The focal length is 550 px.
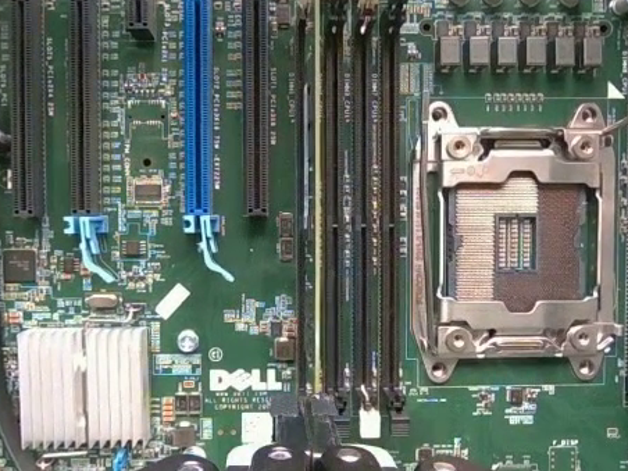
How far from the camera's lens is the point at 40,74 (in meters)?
0.19

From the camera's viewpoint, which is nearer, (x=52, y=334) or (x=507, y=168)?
(x=52, y=334)

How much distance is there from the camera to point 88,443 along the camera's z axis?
193 mm

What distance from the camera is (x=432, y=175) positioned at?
8.18 inches

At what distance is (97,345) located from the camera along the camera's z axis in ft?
0.62

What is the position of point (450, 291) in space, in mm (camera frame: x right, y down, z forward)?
(50, 21, 208)

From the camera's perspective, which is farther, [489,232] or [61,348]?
[489,232]

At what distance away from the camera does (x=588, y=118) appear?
216 mm

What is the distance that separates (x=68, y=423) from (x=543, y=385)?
17.7cm

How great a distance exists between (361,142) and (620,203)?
0.336 ft

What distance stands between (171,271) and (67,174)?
5.3cm

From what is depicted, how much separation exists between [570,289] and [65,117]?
0.20m

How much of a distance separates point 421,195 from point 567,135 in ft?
0.20

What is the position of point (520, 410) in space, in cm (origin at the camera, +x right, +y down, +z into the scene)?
(7.9, 6.7, 21.5)

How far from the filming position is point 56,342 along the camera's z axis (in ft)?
0.61

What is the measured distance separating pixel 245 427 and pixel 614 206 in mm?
163

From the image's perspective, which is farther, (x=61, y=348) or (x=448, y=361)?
(x=448, y=361)

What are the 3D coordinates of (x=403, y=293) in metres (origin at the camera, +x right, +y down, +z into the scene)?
(0.033, 0.022, 0.208)

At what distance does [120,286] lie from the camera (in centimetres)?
19.9

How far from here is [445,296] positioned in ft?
0.68

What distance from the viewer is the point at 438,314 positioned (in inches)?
8.13
